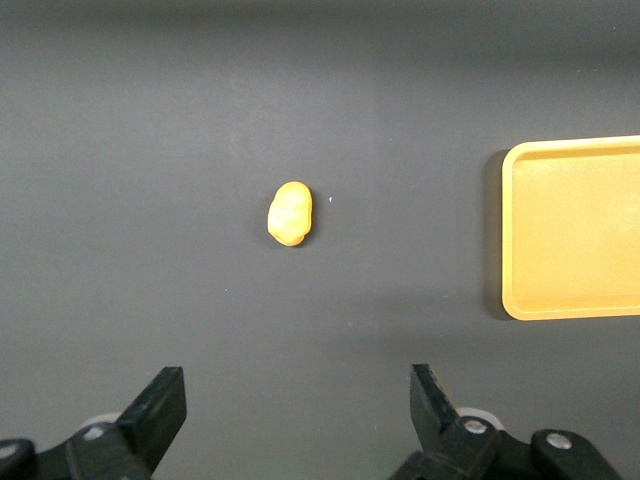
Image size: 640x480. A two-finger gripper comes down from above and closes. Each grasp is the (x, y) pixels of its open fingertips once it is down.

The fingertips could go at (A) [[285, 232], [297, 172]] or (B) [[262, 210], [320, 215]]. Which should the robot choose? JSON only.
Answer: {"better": "B", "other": "finger_hits_object"}

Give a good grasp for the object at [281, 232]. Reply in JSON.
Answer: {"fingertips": [[263, 213], [318, 214]]}

